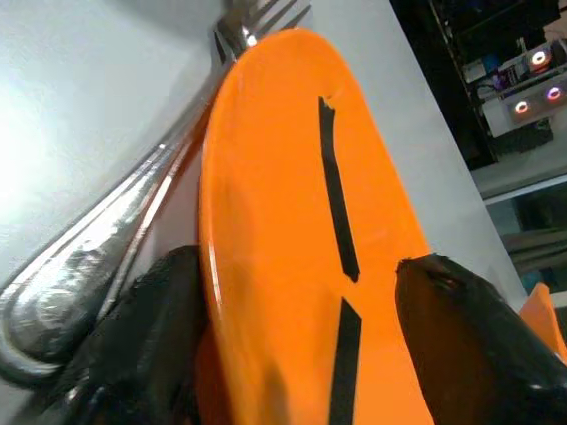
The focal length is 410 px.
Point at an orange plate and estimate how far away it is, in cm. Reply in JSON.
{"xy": [277, 284], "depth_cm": 13.3}
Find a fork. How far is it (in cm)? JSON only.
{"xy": [37, 320], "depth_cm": 8.0}
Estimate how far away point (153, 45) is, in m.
0.130
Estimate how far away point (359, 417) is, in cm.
14.6
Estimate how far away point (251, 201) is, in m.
0.132
